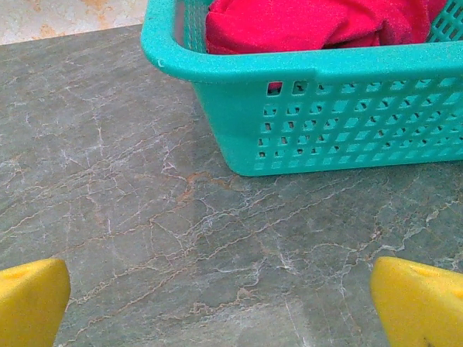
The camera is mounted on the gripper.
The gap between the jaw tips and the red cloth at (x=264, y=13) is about 9.0 inches.
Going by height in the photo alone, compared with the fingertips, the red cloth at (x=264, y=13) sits higher.
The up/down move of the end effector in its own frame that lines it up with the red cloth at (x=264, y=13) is 2.8 inches up.
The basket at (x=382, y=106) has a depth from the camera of 5.6 inches.
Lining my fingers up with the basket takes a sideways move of 3.0 inches to the right.
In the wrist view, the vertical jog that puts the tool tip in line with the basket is 1.3 inches up.
